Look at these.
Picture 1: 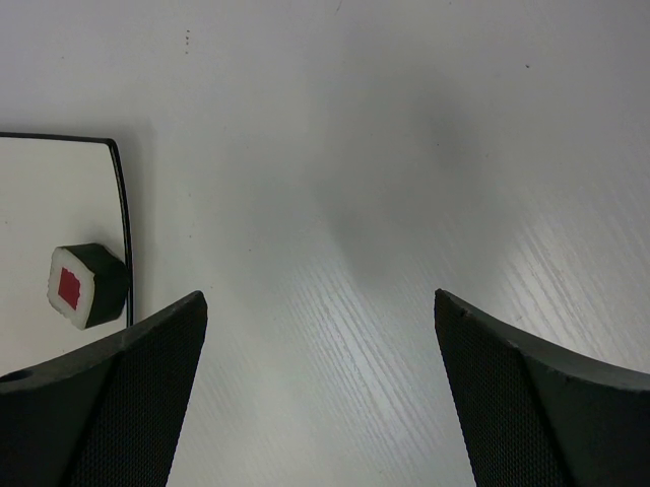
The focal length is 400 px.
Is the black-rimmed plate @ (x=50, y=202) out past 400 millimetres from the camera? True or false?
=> False
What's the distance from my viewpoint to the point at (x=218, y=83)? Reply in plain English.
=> Along the camera's viewing axis, the point at (x=218, y=83) is 230 millimetres out.
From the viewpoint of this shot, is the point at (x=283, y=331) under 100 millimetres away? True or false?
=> False
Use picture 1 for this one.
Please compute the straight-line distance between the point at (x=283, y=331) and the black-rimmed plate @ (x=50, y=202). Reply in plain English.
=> Measured point to point, the point at (x=283, y=331) and the black-rimmed plate @ (x=50, y=202) are 186 millimetres apart.
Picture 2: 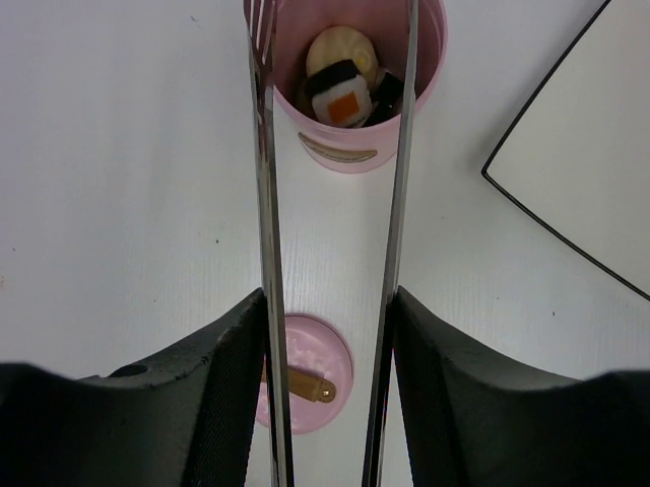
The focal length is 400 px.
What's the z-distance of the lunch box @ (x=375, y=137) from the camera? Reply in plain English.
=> From where the picture was taken, the lunch box @ (x=375, y=137) is about 235 millimetres away.
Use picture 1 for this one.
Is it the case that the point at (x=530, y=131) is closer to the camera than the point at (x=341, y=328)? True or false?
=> True
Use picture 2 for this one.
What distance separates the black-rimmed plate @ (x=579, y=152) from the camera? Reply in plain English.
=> The picture puts the black-rimmed plate @ (x=579, y=152) at a depth of 353 millimetres.
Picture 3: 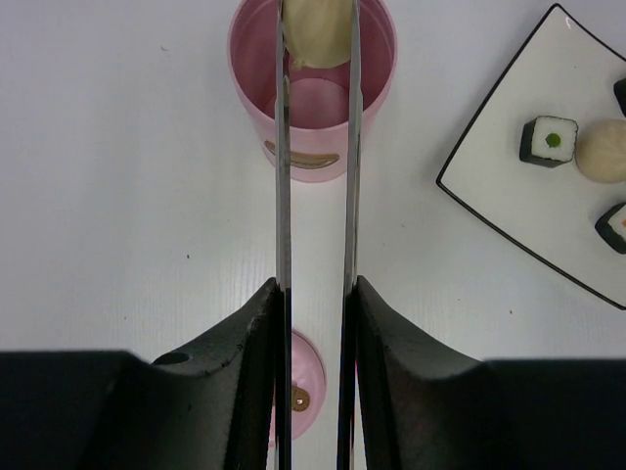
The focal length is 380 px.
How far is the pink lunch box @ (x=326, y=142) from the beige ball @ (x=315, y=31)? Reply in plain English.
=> The Euclidean distance from the pink lunch box @ (x=326, y=142) to the beige ball @ (x=315, y=31) measures 105 millimetres.
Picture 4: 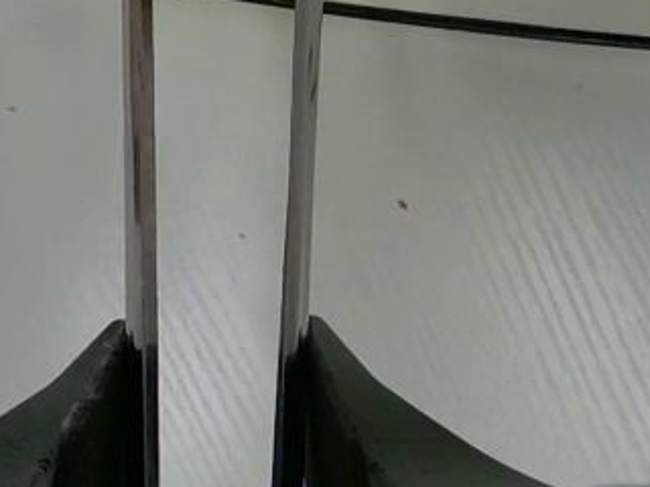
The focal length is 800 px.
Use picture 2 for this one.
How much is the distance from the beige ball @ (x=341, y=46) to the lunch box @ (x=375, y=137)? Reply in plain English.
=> A straight line from the beige ball @ (x=341, y=46) to the lunch box @ (x=375, y=137) would be 103 millimetres long.
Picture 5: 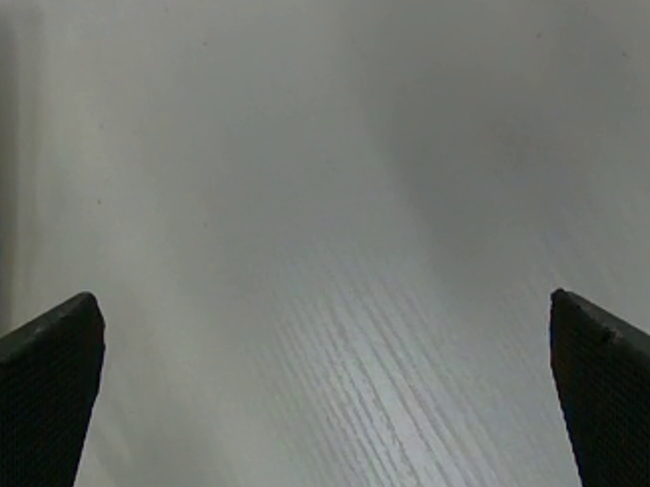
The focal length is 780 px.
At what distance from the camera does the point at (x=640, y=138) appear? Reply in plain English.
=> From the lens, the point at (x=640, y=138) is about 211 millimetres away.
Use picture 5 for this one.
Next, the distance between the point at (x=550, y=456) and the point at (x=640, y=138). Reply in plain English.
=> The point at (x=640, y=138) lies at a distance from the point at (x=550, y=456) of about 94 millimetres.
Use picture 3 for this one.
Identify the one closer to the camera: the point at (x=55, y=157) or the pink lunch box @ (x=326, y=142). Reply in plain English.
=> Between the point at (x=55, y=157) and the pink lunch box @ (x=326, y=142), the one closer to the camera is the pink lunch box @ (x=326, y=142).
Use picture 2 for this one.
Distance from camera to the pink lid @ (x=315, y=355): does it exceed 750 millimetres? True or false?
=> False
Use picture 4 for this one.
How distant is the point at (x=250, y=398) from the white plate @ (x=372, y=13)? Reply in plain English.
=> Between the white plate @ (x=372, y=13) and the point at (x=250, y=398), the distance is 130 millimetres.
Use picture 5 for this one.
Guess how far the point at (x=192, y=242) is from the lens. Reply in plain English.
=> The distance from the camera to the point at (x=192, y=242) is 261 millimetres.
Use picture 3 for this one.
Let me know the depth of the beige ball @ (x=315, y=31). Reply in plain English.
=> Looking through the camera, the beige ball @ (x=315, y=31) is about 144 millimetres away.
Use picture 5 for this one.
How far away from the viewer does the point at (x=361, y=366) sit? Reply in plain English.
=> The depth at the point at (x=361, y=366) is 244 millimetres.
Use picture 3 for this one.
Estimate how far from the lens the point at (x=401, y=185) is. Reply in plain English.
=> The distance from the camera to the point at (x=401, y=185) is 379 millimetres.
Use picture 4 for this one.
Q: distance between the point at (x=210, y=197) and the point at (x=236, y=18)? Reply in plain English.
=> The real-world distance between the point at (x=210, y=197) and the point at (x=236, y=18) is approximately 59 millimetres.
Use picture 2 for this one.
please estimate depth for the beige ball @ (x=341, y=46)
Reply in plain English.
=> The depth at the beige ball @ (x=341, y=46) is 293 millimetres.
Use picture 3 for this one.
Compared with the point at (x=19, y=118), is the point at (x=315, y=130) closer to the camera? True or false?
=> True
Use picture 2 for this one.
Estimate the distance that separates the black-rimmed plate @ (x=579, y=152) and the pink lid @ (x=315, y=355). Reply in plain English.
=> The vector from the black-rimmed plate @ (x=579, y=152) to the pink lid @ (x=315, y=355) has a length of 299 millimetres.
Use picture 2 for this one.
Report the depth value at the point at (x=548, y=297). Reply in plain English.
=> The depth of the point at (x=548, y=297) is 364 millimetres.
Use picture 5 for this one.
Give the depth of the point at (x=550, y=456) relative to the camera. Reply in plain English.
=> The range from the camera to the point at (x=550, y=456) is 227 millimetres.
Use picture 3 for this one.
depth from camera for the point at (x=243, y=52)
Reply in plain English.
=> The range from the camera to the point at (x=243, y=52) is 255 millimetres.
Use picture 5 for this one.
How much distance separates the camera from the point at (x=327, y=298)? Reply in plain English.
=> The distance between the lens and the point at (x=327, y=298) is 246 millimetres.
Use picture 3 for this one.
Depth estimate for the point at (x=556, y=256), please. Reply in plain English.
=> The range from the camera to the point at (x=556, y=256) is 368 millimetres.
